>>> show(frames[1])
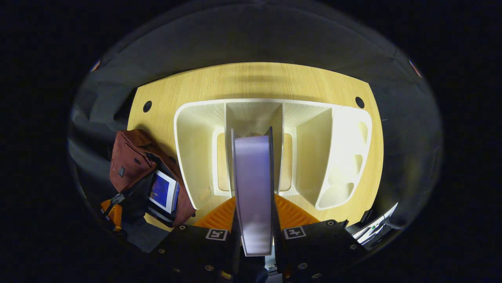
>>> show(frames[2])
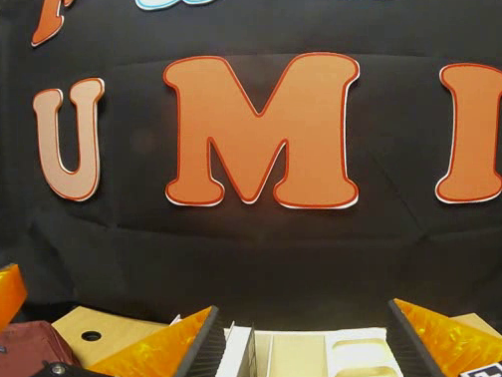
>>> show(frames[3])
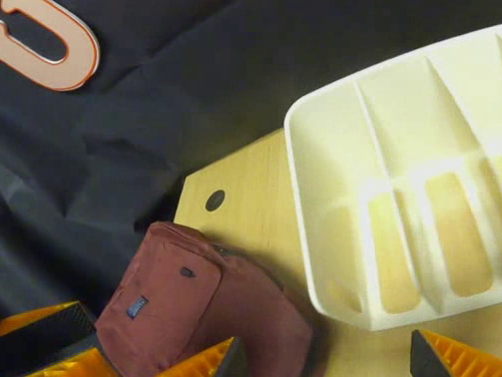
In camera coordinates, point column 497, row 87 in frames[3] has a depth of 24.7 centimetres.
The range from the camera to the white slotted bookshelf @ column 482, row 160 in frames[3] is 31.1 centimetres.
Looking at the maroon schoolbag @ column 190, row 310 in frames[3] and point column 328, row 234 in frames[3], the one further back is the maroon schoolbag @ column 190, row 310 in frames[3].
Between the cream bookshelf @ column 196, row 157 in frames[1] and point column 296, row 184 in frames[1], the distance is 26.8 centimetres.
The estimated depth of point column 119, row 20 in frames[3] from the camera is 41.0 centimetres.
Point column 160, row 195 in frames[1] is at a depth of 30.3 centimetres.
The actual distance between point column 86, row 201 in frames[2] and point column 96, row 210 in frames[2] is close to 3.7 centimetres.
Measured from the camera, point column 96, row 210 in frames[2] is 67.1 centimetres away.
